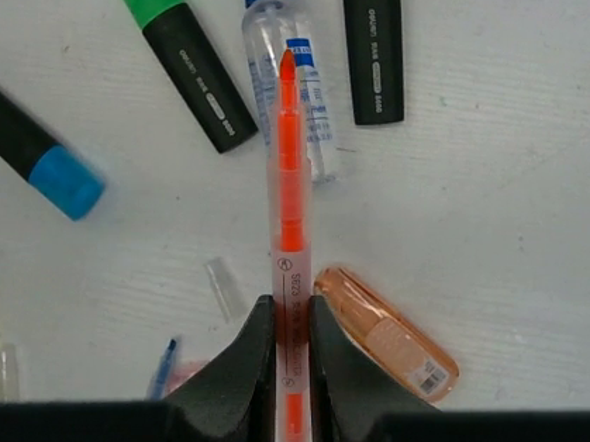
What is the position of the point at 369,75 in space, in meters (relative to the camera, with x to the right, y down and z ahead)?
(0.035, -0.069, 0.262)

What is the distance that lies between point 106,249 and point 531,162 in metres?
0.23

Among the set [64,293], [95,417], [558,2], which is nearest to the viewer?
[95,417]

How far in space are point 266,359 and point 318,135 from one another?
170mm

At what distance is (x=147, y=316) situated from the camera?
0.30 metres

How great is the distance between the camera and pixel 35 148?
0.29 metres

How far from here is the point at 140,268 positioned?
0.986 ft

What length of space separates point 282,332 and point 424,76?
182 mm

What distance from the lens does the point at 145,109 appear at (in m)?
0.29

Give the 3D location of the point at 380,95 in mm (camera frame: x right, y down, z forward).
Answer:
(41, -59, 262)

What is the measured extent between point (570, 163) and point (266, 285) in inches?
6.37

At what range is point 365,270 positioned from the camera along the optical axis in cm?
28.2

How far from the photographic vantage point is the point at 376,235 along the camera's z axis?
280mm

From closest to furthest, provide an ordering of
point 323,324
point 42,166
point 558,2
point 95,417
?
point 95,417
point 323,324
point 558,2
point 42,166

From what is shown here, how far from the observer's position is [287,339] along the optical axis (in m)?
0.13

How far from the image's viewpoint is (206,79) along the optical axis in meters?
0.27

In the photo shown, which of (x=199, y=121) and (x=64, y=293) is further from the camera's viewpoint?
(x=64, y=293)

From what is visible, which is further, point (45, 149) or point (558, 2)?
point (45, 149)

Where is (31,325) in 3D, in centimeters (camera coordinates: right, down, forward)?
(-15.0, 6.0, 31.3)

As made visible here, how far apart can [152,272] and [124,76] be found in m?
0.10

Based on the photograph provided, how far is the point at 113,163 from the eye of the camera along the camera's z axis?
11.72 inches

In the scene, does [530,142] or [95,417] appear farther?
[530,142]

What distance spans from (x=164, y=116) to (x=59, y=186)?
0.07 meters
